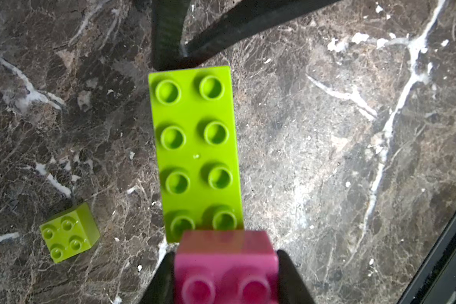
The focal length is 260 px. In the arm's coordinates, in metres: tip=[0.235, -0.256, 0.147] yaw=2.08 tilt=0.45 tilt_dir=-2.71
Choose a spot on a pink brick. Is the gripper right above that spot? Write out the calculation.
Pink brick: pixel (225, 262)
Spot straight below the gripper: (220, 262)
Gap right in the picture ≈ 0.001 m
Gap up in the picture ≈ 0.012 m
Picture right, in the arm's axes = (cos(yaw), sin(yaw)) = (cos(2.08), sin(2.08)) = (-0.487, 0.873)
Picture up, in the arm's axes = (-sin(yaw), cos(yaw)) = (-0.873, -0.487)
Move = gap right · picture right + gap up · picture up = 0.001 · (-0.487, 0.873) + 0.012 · (-0.873, -0.487) = (-0.011, -0.005) m
Target = tip + move = (0.235, -0.256) + (-0.011, -0.005) = (0.224, -0.261) m
Length of the move = √((-0.011)² + (-0.005)²) = 0.012 m
Lined up (within 0.02 m)? 0.012 < 0.02, so yes
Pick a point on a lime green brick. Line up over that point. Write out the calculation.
Lime green brick: pixel (192, 101)
Spot straight below the gripper: (220, 262)
Gap right in the picture ≈ -0.010 m
Gap up in the picture ≈ 0.055 m
Picture right, in the arm's axes = (cos(yaw), sin(yaw)) = (cos(2.08), sin(2.08)) = (-0.487, 0.873)
Picture up, in the arm's axes = (-sin(yaw), cos(yaw)) = (-0.873, -0.487)
Move = gap right · picture right + gap up · picture up = -0.010 · (-0.487, 0.873) + 0.055 · (-0.873, -0.487) = (-0.043, -0.036) m
Target = tip + move = (0.235, -0.256) + (-0.043, -0.036) = (0.192, -0.292) m
Length of the move = √((-0.043)² + (-0.036)²) = 0.056 m
Lined up before moving (within 0.02 m)? 0.056 ≥ 0.02, so no
